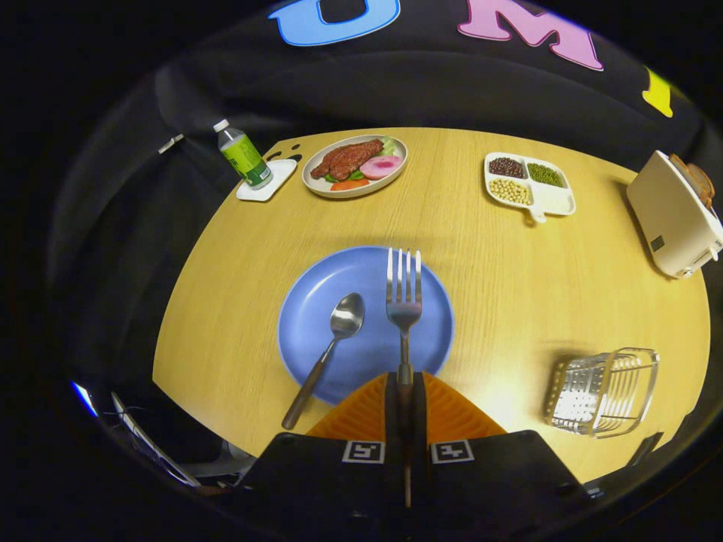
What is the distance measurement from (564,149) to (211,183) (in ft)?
3.623

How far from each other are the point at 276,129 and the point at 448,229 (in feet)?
2.252

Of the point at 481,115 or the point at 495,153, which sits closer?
the point at 495,153

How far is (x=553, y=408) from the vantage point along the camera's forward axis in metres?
0.156

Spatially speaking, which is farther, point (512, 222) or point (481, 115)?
point (481, 115)

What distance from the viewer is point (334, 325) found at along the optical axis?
0.272 m

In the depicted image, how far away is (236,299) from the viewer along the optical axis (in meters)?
0.358

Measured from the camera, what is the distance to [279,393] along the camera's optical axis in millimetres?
264

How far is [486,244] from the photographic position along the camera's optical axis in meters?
0.294

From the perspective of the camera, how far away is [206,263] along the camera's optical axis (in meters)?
0.427

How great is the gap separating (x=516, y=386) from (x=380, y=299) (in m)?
0.192

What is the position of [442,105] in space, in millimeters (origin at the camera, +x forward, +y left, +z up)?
(448, -168, 472)

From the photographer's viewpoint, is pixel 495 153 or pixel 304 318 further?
pixel 495 153

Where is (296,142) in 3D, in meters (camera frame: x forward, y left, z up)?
(0.607, 0.207, 0.420)

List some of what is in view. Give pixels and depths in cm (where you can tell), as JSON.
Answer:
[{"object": "cream toaster", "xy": [675, 214]}, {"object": "blue plate", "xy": [327, 301], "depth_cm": 29.8}, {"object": "wire cutlery holder", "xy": [604, 391]}, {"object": "metal spoon", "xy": [332, 338], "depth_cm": 27.4}, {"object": "green-labelled bottle", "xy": [242, 153], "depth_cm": 40.3}, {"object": "metal fork", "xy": [404, 290]}]

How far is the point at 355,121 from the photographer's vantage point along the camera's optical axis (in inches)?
22.31

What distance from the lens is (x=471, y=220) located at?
31.9cm

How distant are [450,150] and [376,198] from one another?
0.699 feet
